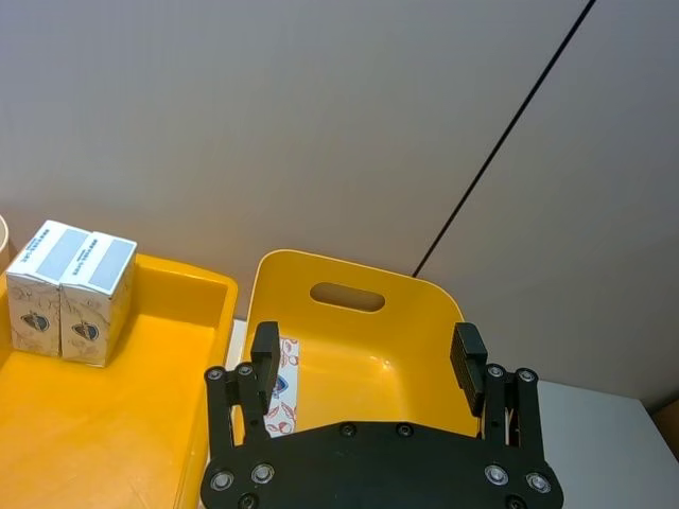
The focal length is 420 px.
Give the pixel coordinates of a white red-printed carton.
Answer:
(281, 387)

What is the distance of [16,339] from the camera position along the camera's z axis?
1.101ft

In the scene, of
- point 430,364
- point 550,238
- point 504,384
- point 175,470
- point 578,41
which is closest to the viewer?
point 504,384

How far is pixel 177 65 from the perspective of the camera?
285 millimetres

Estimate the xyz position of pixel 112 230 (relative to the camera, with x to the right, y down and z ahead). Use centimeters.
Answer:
(-20.8, -2.1, 37.8)

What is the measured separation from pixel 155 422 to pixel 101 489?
0.058 meters

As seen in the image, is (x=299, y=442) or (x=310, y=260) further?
(x=310, y=260)

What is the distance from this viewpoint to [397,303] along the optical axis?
441 mm

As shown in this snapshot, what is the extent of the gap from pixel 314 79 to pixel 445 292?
0.801 feet

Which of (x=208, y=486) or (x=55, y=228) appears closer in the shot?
(x=208, y=486)

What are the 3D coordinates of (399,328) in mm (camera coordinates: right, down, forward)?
(64, 82, 461)

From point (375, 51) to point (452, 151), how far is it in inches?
3.96

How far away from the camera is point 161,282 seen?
1.270 feet

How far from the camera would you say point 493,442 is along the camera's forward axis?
0.114m

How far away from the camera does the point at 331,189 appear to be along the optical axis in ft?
1.166

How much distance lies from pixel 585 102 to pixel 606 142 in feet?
0.145

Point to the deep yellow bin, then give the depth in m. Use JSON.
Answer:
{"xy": [414, 330], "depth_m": 0.454}

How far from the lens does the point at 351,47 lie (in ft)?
0.921

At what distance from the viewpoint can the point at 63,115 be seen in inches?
12.04
